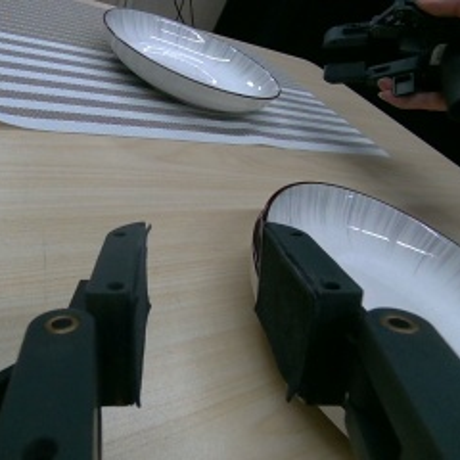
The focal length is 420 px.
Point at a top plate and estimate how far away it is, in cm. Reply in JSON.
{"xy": [184, 62], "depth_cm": 44.6}
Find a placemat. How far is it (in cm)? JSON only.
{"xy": [54, 83], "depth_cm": 30.5}
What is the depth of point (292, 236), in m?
0.10
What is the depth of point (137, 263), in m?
0.09
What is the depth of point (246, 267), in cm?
22.8
